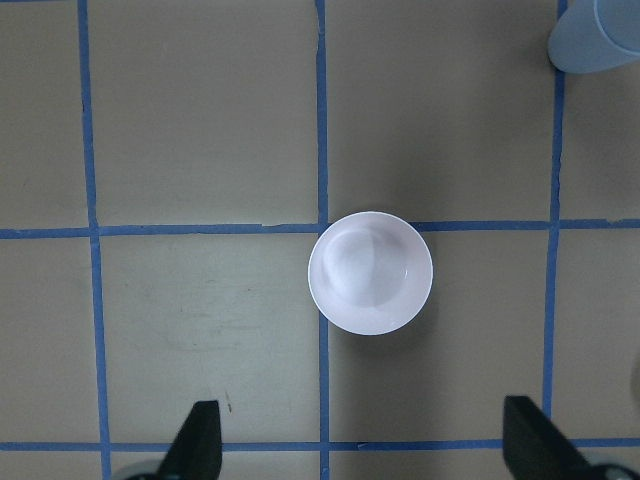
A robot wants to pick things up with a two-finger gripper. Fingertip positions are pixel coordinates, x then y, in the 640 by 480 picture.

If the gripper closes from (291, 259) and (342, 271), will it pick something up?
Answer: Yes

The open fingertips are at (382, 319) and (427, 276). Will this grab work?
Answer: No

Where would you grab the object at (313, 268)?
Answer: [[383, 276], [426, 319]]

